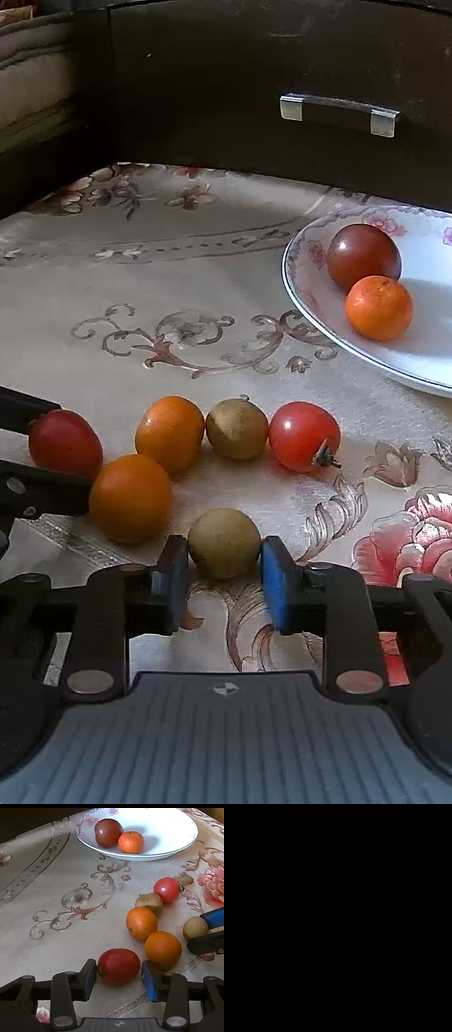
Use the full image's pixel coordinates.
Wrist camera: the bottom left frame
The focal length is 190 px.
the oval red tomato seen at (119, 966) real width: 3 cm.
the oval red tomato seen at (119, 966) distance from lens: 14 cm.
